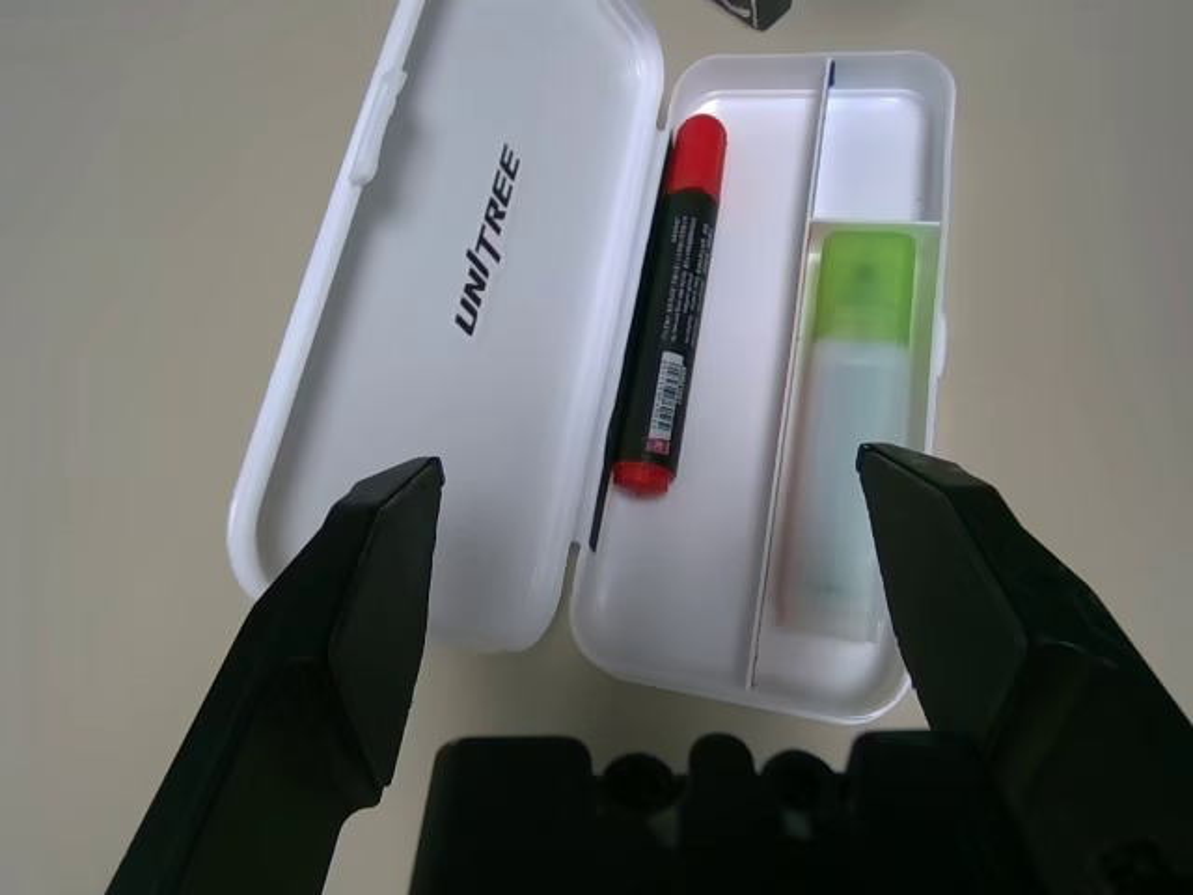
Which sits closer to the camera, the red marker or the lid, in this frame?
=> the lid
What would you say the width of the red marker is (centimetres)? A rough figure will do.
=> 2 cm
